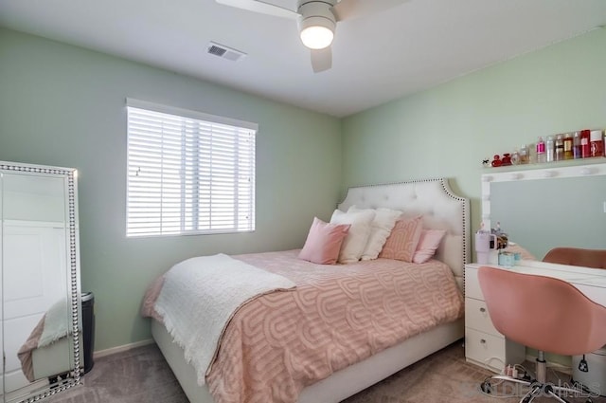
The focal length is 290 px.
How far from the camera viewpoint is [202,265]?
83.2 inches

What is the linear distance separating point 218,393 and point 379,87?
2879 mm

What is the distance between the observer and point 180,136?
2.70 metres

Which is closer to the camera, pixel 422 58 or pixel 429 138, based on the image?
pixel 422 58

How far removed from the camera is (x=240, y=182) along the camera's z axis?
3076mm

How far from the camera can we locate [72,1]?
1.76 meters

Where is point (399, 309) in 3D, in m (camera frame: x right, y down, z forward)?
(0.65, 0.73, 1.97)

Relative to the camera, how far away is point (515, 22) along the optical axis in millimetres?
1937

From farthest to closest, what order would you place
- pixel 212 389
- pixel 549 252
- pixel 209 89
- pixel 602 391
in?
pixel 209 89 → pixel 549 252 → pixel 602 391 → pixel 212 389

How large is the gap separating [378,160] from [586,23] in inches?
77.2

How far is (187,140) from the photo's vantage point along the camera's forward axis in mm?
2744

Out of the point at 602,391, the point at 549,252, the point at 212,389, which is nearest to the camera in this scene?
the point at 212,389

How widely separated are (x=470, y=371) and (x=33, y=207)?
3.22 meters

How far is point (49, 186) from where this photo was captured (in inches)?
79.0

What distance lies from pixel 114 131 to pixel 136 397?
1.96 meters

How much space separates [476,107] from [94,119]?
3.27 m

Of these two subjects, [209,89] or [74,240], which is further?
[209,89]

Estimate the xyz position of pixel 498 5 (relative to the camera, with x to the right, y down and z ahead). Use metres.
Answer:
(1.20, -1.20, 1.77)

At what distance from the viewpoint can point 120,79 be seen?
2.41 m

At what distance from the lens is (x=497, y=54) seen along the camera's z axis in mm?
2348

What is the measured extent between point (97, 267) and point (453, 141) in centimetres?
331

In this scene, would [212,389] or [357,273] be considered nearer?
[212,389]

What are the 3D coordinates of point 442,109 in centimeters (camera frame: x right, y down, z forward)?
(138, -91, 287)
